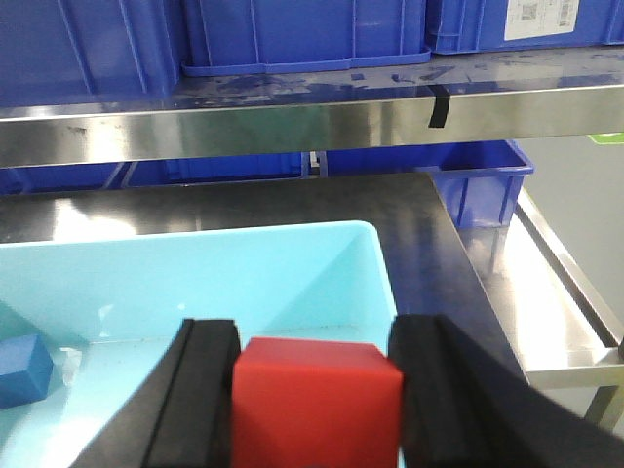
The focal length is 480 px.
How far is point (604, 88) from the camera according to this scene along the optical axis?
21.50 inches

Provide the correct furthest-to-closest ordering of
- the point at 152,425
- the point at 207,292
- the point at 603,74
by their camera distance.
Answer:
the point at 603,74
the point at 207,292
the point at 152,425

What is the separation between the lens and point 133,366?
0.38 metres

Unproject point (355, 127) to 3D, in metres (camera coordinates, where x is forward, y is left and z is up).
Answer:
(0.557, -0.049, 0.105)

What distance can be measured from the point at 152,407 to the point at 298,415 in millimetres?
27

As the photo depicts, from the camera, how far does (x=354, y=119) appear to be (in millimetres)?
552

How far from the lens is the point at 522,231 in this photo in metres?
1.17

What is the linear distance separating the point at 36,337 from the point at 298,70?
48.4 cm

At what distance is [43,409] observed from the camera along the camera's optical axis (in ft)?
1.15

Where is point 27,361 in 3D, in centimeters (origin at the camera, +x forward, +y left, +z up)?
(34.3, 20.1, -10.1)

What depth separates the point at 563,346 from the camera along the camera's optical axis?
34.27 inches

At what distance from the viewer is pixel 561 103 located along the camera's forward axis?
55.2cm

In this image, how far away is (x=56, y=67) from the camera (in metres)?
0.58

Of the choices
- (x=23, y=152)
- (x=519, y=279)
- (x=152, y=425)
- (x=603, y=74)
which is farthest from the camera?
(x=519, y=279)

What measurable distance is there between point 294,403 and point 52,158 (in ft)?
1.84

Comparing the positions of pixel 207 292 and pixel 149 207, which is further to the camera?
pixel 149 207

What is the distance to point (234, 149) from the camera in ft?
1.85

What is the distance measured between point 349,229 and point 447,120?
0.880ft

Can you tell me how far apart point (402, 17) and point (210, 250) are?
0.49 metres

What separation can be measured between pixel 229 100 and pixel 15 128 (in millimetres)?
237

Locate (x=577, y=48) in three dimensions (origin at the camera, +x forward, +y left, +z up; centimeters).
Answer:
(72.4, -39.3, 25.3)

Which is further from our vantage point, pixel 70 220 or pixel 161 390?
pixel 70 220

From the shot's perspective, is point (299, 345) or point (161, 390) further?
point (299, 345)
